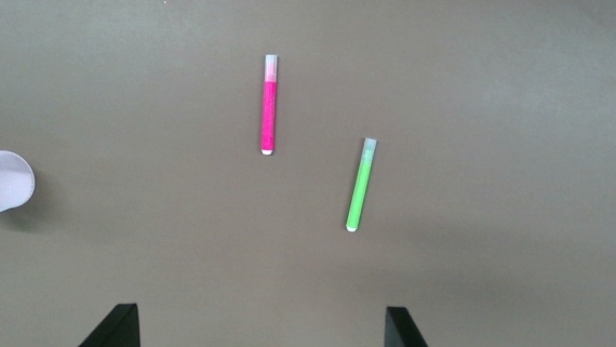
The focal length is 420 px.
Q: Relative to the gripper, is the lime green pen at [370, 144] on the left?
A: No.
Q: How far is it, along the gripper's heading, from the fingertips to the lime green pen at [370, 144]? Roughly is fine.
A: 41 cm.
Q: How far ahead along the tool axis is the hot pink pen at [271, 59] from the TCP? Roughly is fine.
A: 41 cm.
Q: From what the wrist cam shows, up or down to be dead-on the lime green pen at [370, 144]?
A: Up.
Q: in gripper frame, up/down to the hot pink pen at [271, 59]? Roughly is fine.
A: Up: 15 cm.
